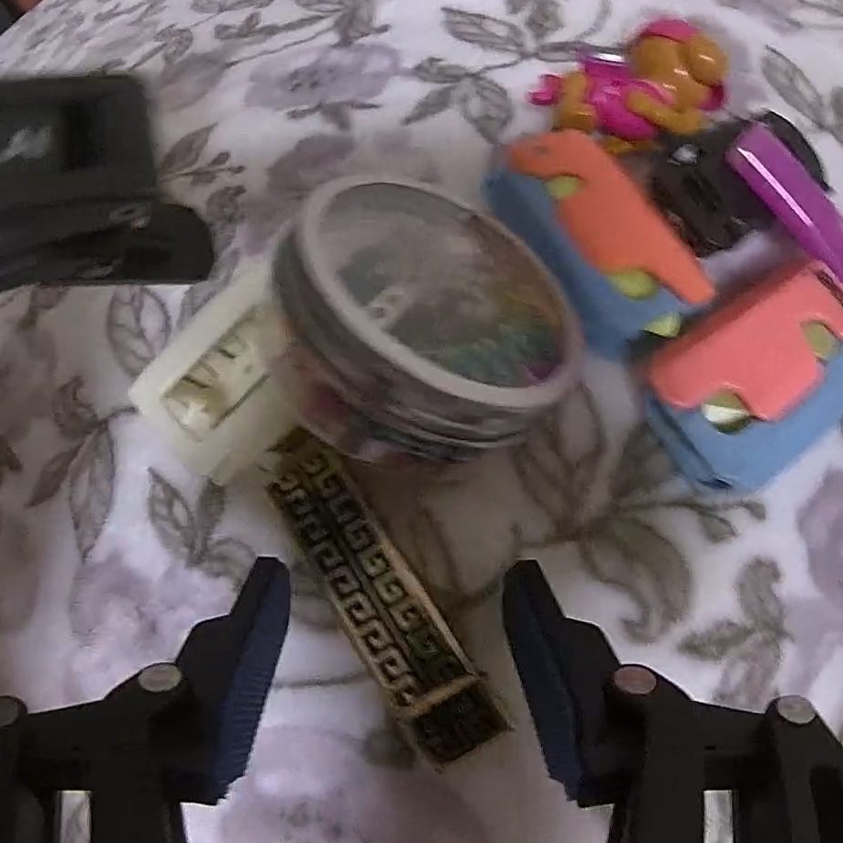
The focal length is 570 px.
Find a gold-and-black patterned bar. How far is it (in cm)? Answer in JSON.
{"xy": [381, 603], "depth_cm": 13.2}
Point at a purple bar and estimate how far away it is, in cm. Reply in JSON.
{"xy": [821, 236], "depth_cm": 11.8}
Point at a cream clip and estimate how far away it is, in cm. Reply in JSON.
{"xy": [216, 382], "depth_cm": 13.9}
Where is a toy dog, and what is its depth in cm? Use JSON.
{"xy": [647, 89], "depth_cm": 14.8}
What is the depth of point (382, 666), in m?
0.127
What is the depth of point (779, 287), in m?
0.119
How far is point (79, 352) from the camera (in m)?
0.189
